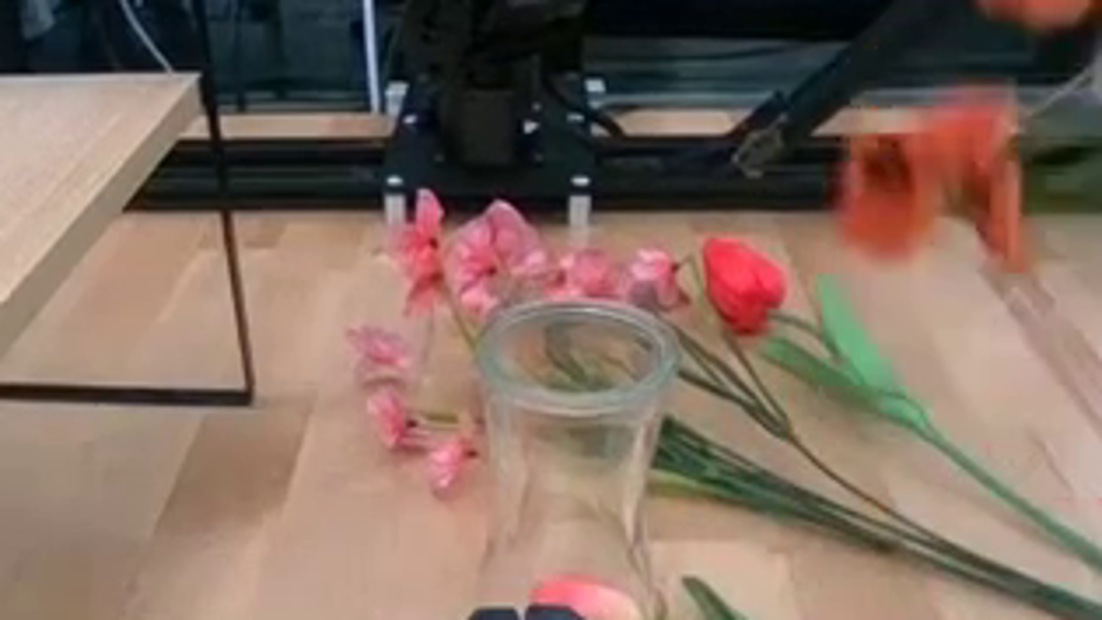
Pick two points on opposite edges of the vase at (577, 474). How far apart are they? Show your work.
Actual size ≈ 3.7 cm
Opposite edges: (490, 468), (647, 479)
Size in the image = sqrt((647 - 490)^2 + (479 - 468)^2) = 157 px
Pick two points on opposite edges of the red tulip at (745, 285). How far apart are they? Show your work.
Actual size ≈ 4.2 cm
Opposite edges: (745, 246), (745, 334)
Size in the image = 334 - 246 = 88 px
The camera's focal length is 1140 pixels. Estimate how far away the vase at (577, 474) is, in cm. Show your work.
Distance from the camera = focal length * actual size / size in the image = 1140 * 3.7 / 157 = 26.9 cm
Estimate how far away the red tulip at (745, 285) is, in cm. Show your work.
Distance from the camera = focal length * actual size / size in the image = 1140 * 4.2 / 88 = 54.4 cm
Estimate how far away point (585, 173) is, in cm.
65.9
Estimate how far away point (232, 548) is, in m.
0.43
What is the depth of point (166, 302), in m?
0.60
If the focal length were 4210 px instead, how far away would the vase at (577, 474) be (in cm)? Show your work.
Distance from the camera = focal length * actual size / size in the image = 4210 * 3.7 / 157 = 99.2 cm
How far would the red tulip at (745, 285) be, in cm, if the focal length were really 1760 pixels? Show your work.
Distance from the camera = focal length * actual size / size in the image = 1760 * 4.2 / 88 = 84.0 cm
